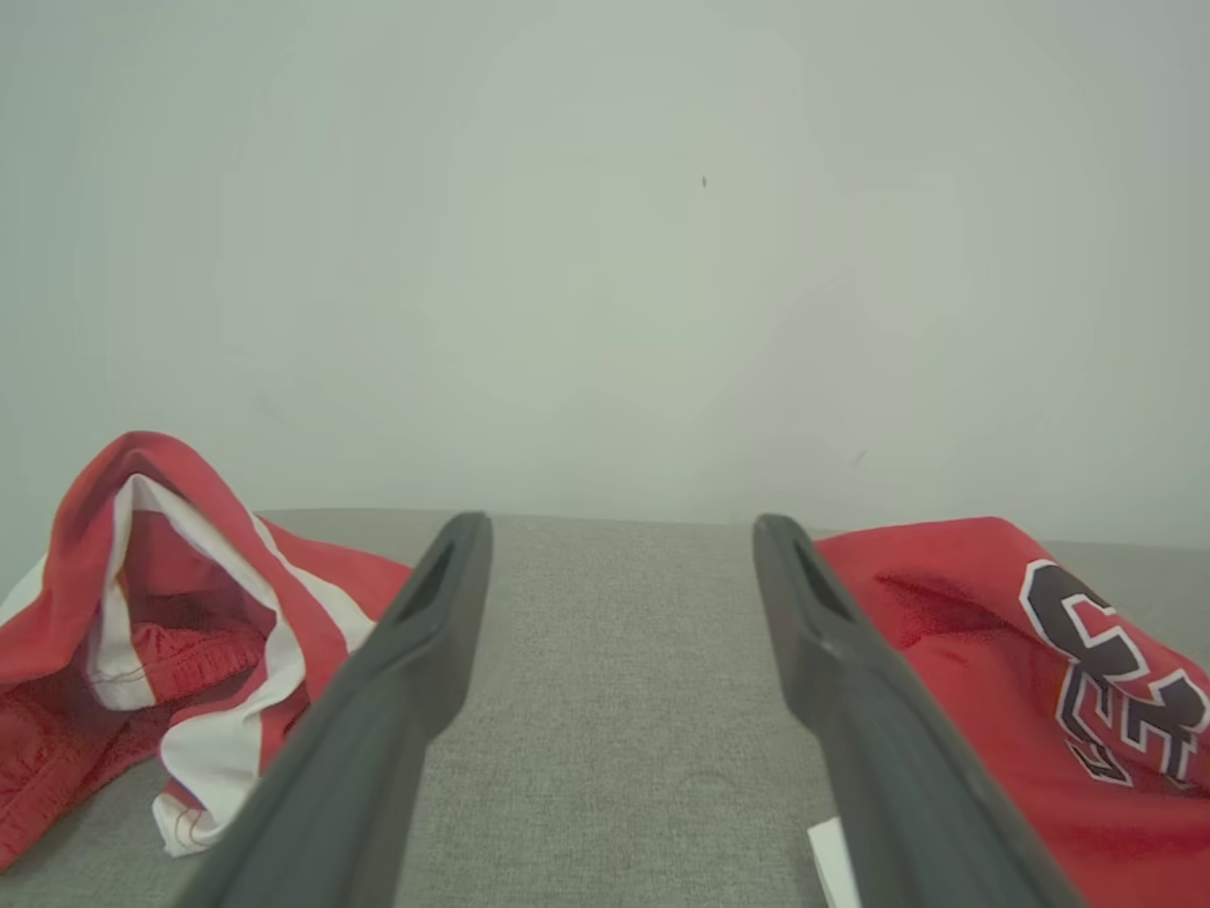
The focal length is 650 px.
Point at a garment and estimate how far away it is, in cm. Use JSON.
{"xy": [162, 645], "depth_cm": 25.2}
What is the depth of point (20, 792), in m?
0.22
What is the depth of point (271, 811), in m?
0.06
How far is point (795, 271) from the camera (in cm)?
59.3
